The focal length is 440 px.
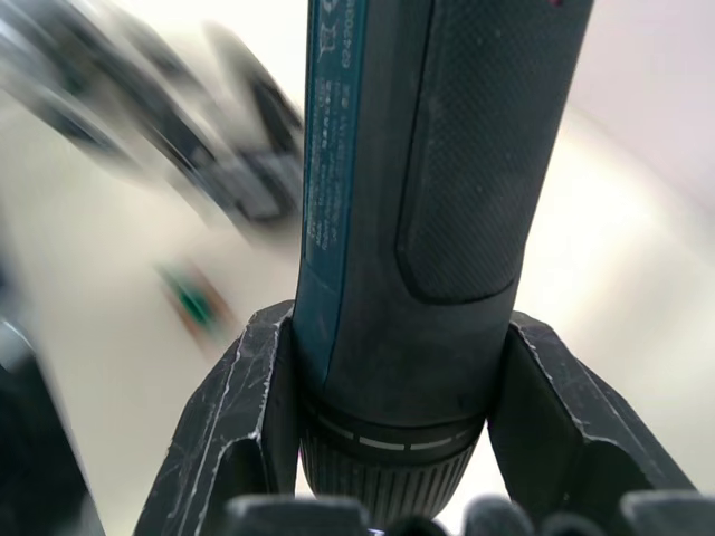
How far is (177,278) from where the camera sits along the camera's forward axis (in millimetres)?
299

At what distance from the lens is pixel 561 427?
0.062 metres

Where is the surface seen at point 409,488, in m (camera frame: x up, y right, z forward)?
(-0.040, 0.009, 0.080)

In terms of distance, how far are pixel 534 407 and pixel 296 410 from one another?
1.61 inches

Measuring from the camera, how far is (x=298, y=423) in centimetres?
8.2

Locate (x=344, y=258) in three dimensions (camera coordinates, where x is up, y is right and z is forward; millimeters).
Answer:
(1, -2, 63)

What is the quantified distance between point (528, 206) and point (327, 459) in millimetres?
56

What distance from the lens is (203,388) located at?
0.065 metres

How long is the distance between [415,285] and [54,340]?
1.068 ft

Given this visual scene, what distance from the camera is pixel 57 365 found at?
293 mm

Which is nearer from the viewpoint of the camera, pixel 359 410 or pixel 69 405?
pixel 359 410

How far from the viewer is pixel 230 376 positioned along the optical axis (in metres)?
0.066

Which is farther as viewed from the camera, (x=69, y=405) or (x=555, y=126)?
(x=69, y=405)

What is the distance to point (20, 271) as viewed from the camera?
0.324 m

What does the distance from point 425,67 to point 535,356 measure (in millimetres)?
47

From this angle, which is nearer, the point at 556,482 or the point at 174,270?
the point at 556,482

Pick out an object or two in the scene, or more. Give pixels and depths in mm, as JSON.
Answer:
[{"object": "electric screwdriver", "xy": [435, 202], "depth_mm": 58}]

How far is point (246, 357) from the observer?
7.0cm
